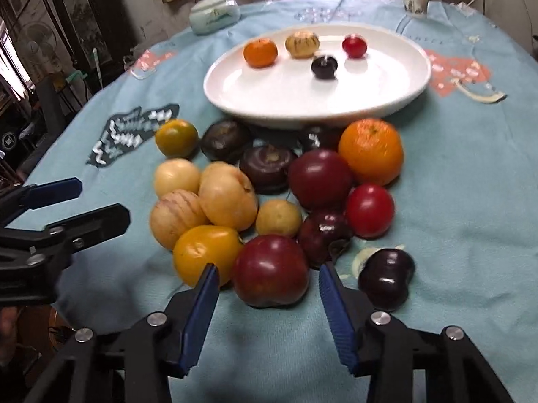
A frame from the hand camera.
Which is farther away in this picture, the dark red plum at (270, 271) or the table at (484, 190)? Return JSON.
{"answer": "table"}

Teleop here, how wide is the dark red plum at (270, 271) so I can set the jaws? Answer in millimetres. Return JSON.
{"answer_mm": 38}

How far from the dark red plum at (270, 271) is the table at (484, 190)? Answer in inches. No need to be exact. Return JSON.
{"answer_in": 7}

